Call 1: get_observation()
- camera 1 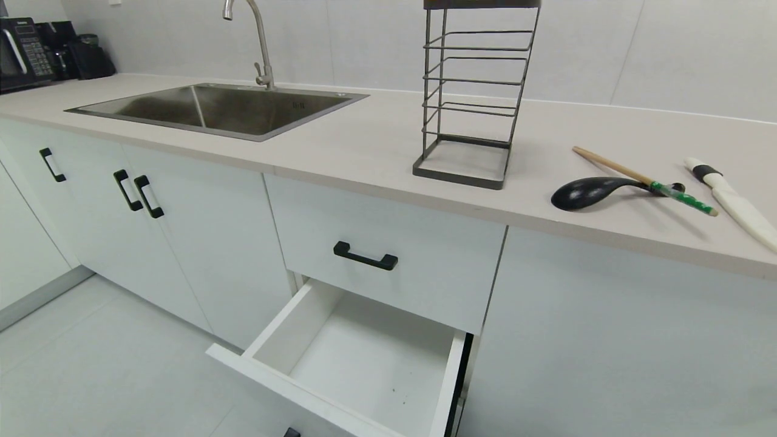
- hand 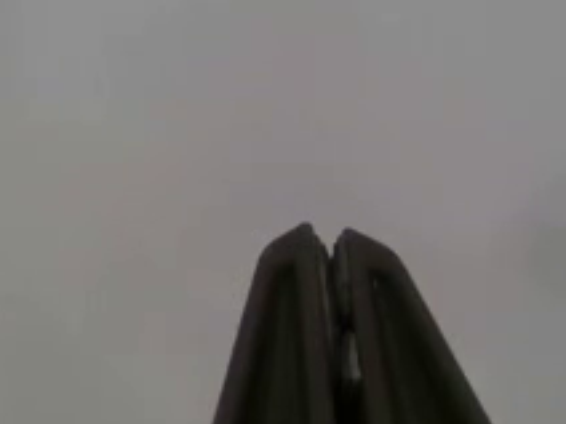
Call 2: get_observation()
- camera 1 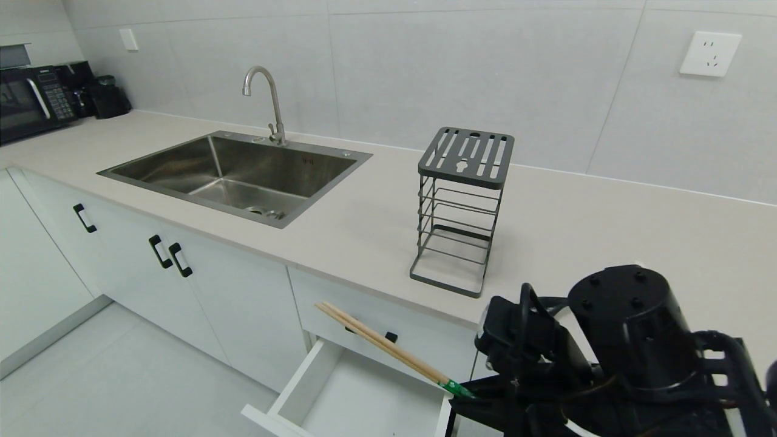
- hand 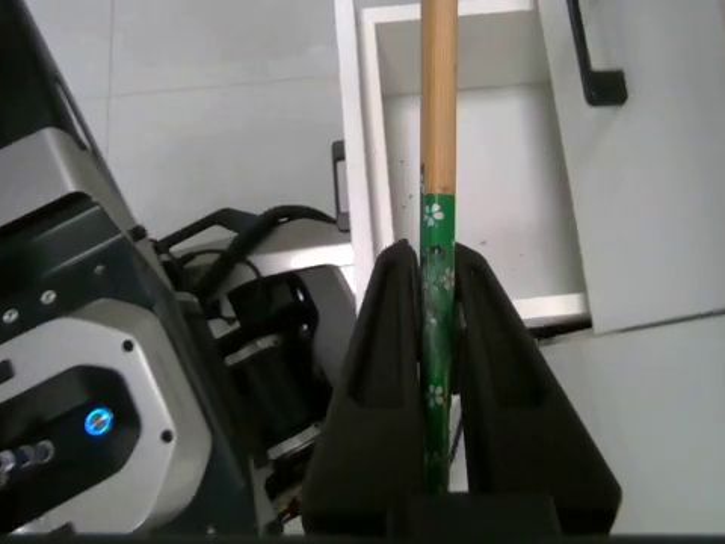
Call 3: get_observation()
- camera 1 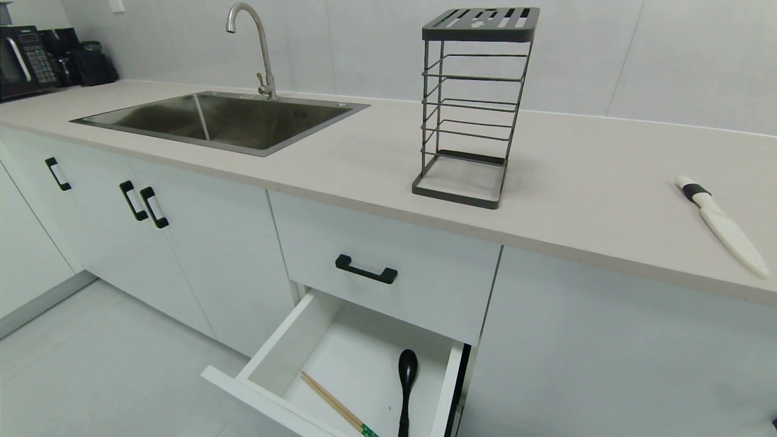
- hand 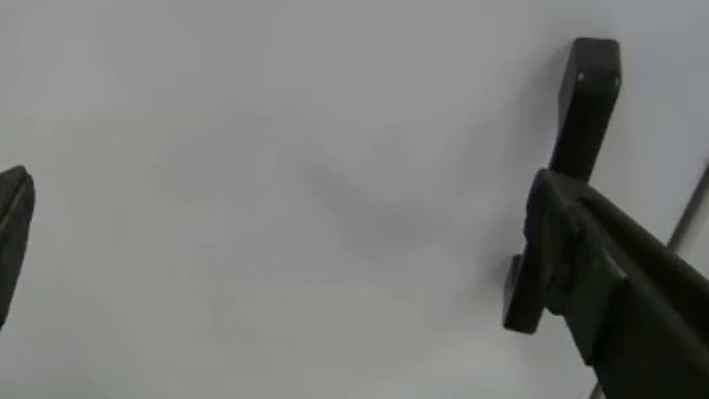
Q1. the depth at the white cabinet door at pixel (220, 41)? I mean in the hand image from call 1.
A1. ~23.6 centimeters.

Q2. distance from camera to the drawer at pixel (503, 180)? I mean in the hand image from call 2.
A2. ~58.8 centimeters.

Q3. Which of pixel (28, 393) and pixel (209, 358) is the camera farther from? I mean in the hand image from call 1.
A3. Pixel (28, 393).

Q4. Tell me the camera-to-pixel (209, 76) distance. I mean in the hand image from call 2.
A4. ~114.0 centimeters.

